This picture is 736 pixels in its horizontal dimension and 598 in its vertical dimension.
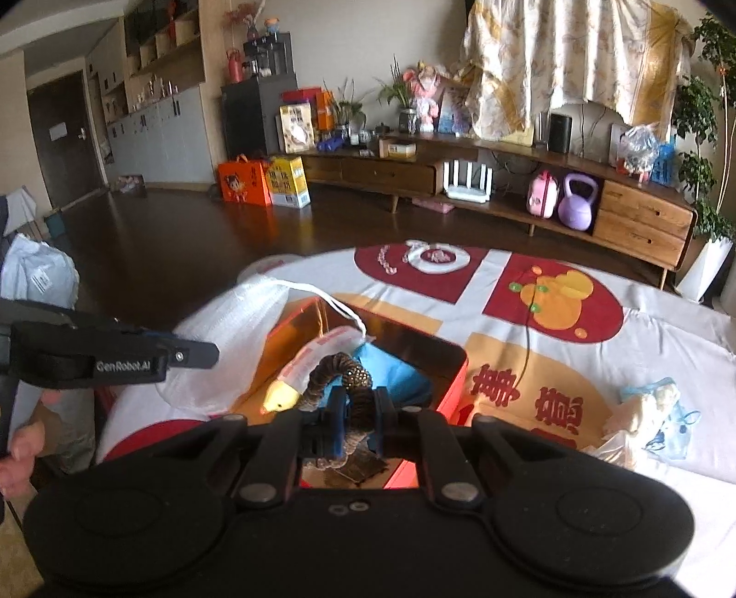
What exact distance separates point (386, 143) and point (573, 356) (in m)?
1.646

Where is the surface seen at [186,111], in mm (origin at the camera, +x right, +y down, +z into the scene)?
(-1493, -1733, 2275)

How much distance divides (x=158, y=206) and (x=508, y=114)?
2.856 m

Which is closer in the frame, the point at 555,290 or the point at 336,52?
the point at 555,290

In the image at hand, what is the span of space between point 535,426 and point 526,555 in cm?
30.1

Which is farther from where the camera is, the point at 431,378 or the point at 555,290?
the point at 555,290

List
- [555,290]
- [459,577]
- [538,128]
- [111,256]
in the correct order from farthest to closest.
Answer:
[111,256] > [538,128] > [555,290] > [459,577]

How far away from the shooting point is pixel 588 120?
50.16 inches

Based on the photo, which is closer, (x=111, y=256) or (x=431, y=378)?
(x=431, y=378)

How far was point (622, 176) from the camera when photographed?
1.168 meters

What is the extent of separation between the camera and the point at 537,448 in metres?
0.069

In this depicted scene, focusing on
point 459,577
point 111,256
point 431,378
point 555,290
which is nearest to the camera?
point 459,577

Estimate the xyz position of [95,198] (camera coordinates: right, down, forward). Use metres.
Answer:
(-3.708, -1.615, 3.532)

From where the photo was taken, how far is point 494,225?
1.743m

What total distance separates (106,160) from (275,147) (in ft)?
12.110

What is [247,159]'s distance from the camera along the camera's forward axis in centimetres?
213.9

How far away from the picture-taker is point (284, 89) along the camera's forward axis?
195.4 centimetres

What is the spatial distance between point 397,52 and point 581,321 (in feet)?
6.349

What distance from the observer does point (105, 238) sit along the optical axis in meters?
2.231

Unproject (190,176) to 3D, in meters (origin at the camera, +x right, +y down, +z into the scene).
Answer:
(-1.582, -1.270, 2.720)

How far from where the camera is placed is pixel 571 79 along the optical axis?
1.118 meters

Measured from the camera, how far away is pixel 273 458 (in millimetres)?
67

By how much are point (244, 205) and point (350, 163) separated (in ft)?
2.865
